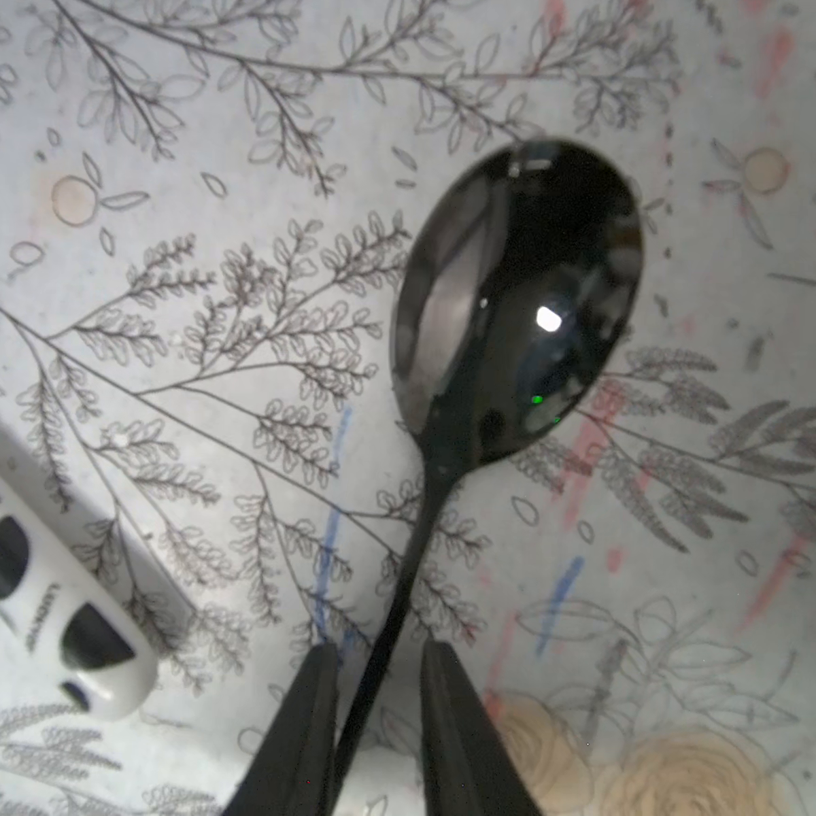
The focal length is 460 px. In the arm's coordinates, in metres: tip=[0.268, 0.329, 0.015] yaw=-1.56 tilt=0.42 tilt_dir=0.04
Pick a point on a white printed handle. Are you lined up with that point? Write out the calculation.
White printed handle: pixel (84, 641)
Spot straight below the gripper: (383, 663)
Gap right in the picture ~ -0.054 m
Gap up in the picture ~ 0.012 m
Picture right, in the arm's axes = (cos(yaw), sin(yaw)) = (cos(-1.56), sin(-1.56)) = (0.011, -1.000)
Picture up, in the arm's axes = (-sin(yaw), cos(yaw)) = (1.000, 0.011)
Move = gap right * picture right + gap up * picture up = -0.054 * (0.011, -1.000) + 0.012 * (1.000, 0.011) = (0.011, 0.054) m
New position = tip + move = (0.268, 0.329) + (0.011, 0.054) = (0.279, 0.383) m
Distance to move = sqrt(0.011**2 + 0.054**2) = 0.055 m
Lined up (within 0.02 m)? 0.055 >= 0.02, so no
